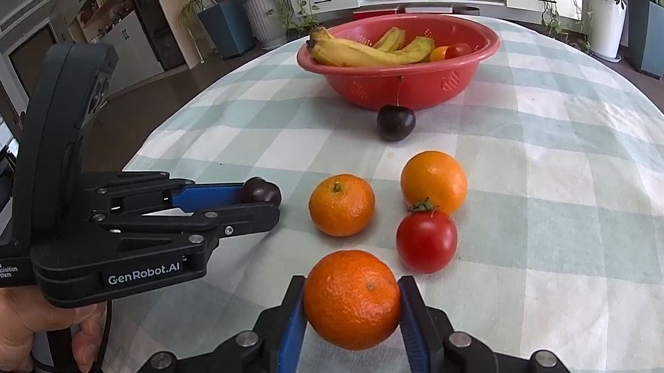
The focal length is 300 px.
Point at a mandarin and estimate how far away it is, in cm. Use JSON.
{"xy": [352, 299], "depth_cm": 9.6}
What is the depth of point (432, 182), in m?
0.152
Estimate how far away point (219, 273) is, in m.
0.175
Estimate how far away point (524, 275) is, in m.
0.134
